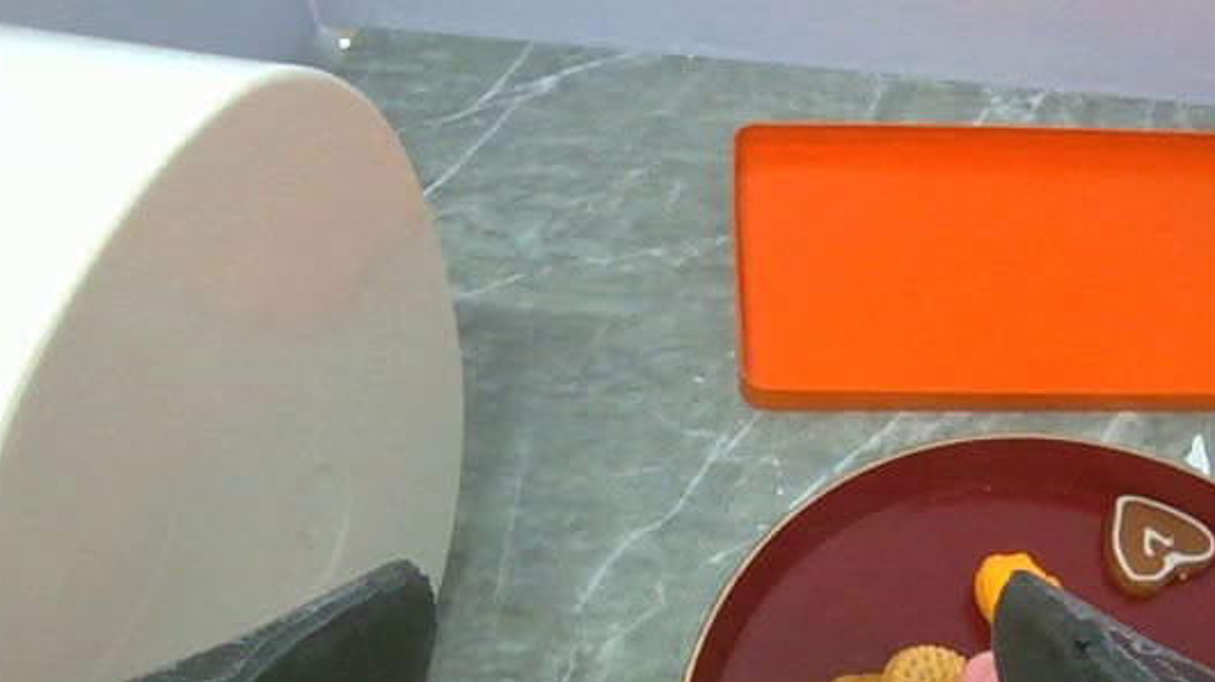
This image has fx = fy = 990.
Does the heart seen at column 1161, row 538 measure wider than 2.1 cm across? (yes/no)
yes

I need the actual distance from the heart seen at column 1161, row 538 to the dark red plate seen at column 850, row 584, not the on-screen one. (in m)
0.136 m

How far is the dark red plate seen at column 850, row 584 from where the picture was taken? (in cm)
41.6 cm

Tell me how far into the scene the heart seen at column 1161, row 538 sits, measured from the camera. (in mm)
423 mm

